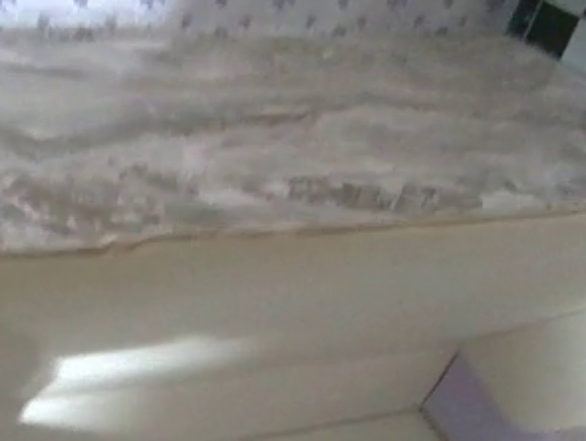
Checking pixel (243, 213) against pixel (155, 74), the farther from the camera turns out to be pixel (155, 74).
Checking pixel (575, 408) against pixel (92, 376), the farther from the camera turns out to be pixel (575, 408).
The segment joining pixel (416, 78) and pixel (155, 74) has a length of twenty-one centimetres.
